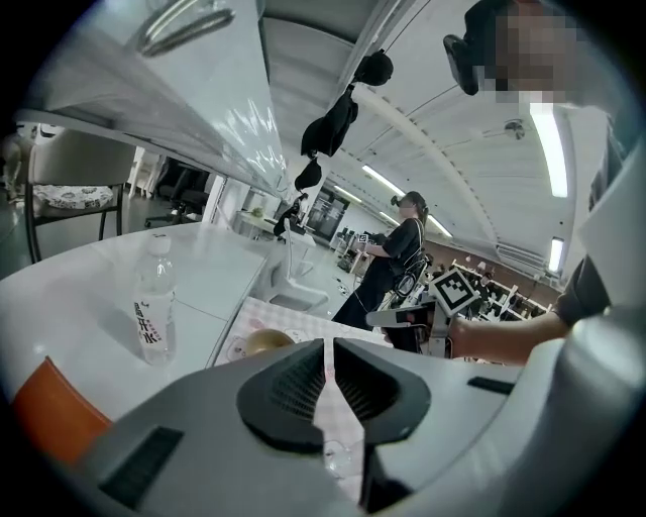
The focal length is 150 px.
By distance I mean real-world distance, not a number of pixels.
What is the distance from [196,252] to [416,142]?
2809 mm

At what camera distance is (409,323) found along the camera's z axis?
0.753 feet

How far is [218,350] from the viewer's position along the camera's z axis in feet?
0.85

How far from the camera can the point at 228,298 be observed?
17.17 inches

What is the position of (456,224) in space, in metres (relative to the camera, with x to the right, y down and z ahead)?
(3.766, -1.084, 3.495)

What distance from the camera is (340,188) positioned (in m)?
4.54

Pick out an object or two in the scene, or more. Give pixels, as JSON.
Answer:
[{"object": "person", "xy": [399, 252]}, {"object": "water bottle", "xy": [154, 313]}]

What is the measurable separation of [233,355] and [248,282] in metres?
0.37

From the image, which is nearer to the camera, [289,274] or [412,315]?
[412,315]

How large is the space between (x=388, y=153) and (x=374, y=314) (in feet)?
11.61

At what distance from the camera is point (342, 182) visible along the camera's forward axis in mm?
4539

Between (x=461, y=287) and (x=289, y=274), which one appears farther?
(x=289, y=274)

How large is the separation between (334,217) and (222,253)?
441.2cm

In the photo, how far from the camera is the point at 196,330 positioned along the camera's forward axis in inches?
10.61

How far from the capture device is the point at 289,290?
3.067 feet

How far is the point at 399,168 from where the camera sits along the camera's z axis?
288.7 cm

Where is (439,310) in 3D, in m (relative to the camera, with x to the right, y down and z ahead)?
(0.181, 0.076, 0.202)
